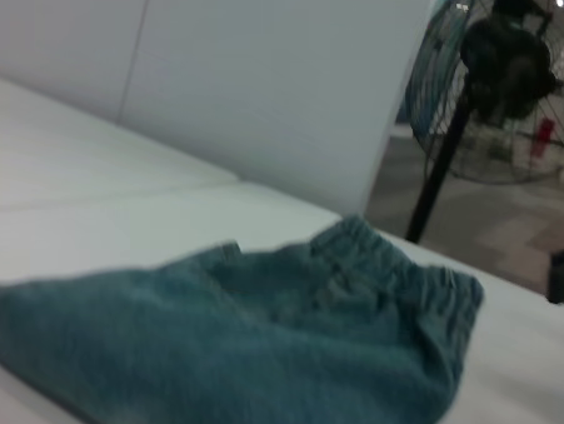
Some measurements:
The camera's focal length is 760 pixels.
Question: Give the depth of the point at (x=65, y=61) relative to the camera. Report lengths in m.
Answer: 1.101 m

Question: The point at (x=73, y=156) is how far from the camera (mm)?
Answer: 803 mm

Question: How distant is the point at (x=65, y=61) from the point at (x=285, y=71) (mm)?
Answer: 348 mm

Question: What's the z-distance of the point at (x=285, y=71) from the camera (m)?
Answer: 0.975 m

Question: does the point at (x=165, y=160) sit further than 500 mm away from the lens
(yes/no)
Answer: yes

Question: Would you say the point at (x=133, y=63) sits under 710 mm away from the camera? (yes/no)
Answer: no

